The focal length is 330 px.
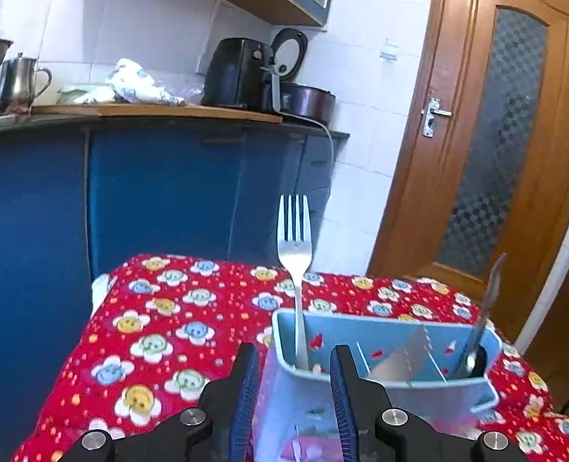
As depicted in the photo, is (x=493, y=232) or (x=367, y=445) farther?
(x=493, y=232)

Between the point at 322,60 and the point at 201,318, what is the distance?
4.919 ft

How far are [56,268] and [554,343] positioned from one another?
5.511 feet

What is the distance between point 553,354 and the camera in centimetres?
98.5

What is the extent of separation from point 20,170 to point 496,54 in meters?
1.636

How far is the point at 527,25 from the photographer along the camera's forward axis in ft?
3.187

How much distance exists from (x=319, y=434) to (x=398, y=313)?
0.985ft

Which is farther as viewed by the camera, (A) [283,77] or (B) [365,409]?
(A) [283,77]

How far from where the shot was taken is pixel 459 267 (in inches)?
54.72

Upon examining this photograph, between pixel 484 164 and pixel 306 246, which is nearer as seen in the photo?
pixel 306 246

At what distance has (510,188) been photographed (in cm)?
120.7

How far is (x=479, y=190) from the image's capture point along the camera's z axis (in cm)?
127.3

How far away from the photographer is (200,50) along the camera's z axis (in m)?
1.211

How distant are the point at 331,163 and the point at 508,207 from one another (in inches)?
32.98

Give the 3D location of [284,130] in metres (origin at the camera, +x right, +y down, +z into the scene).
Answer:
(-0.003, -0.327, 1.046)

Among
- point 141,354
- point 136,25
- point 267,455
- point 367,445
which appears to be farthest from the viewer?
point 136,25

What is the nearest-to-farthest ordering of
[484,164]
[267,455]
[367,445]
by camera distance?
[367,445]
[267,455]
[484,164]

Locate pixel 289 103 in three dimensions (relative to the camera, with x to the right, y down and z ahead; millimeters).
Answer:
(18, -544, 1351)

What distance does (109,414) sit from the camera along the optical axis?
21.3 centimetres

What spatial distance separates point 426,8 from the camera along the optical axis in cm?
119.0

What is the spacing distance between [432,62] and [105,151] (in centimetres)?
133.9

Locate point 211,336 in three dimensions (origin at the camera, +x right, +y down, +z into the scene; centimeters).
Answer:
(-7.8, 11.0, 33.4)

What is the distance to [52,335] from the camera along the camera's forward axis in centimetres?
50.3
